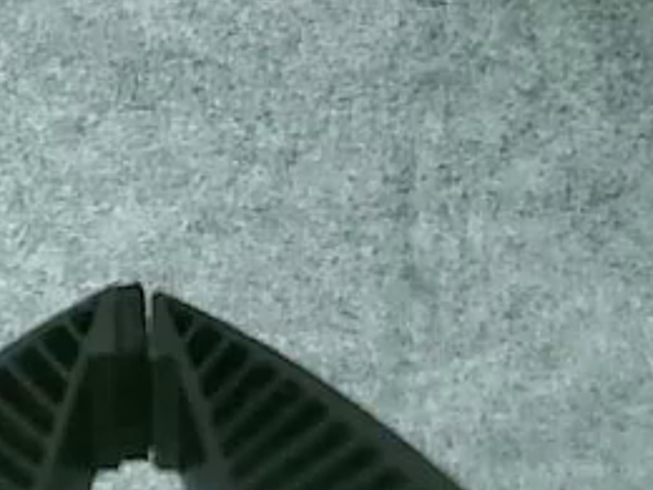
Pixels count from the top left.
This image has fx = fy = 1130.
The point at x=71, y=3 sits 26.2 centimeters from the camera.
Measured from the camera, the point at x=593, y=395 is 26.7 centimeters away.
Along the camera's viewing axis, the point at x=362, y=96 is 26.0 centimeters out.
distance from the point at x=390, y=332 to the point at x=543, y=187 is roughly 4.8 centimeters
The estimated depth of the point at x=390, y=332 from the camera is 26.8 centimeters.
